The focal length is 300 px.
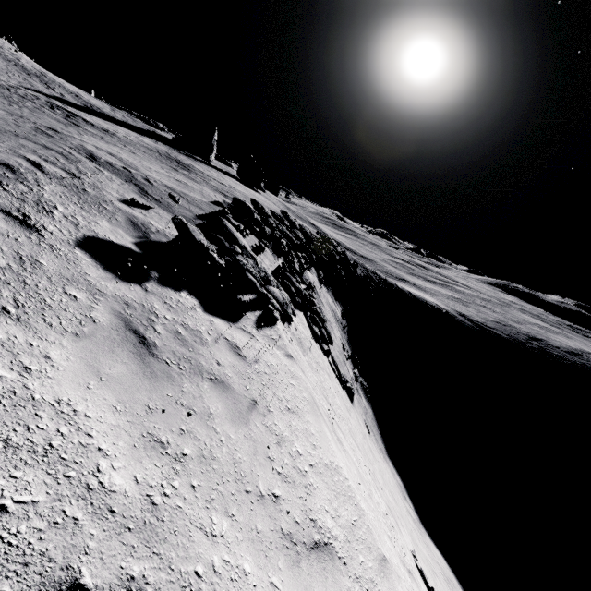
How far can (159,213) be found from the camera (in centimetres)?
969

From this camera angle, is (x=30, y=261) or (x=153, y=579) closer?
(x=153, y=579)

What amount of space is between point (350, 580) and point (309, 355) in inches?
294

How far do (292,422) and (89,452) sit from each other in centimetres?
346

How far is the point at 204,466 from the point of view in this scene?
3.44 m

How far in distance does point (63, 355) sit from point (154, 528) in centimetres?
197

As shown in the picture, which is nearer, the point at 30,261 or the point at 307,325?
the point at 30,261

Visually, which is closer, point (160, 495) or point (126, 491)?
point (126, 491)

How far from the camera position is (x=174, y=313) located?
5230 millimetres

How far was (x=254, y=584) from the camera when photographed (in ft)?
9.29

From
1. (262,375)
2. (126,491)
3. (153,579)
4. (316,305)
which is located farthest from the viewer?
(316,305)

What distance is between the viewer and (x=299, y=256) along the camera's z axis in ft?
67.8

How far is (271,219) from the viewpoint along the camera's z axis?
2003 cm

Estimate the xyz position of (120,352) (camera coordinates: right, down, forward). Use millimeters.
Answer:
(-2232, 724, 3770)

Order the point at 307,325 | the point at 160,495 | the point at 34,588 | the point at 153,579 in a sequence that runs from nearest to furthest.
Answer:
the point at 34,588, the point at 153,579, the point at 160,495, the point at 307,325

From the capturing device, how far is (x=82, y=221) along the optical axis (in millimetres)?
5719

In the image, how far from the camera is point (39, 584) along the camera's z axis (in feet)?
5.74

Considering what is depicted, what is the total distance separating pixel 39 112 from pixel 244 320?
21453mm

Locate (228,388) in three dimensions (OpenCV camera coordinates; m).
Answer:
(-1.09, 1.51, 4.80)

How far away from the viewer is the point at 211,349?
207 inches

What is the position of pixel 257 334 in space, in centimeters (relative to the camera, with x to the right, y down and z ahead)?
(-94, 96, 722)

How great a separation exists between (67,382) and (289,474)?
124 inches

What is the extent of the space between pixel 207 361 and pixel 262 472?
1.88 metres
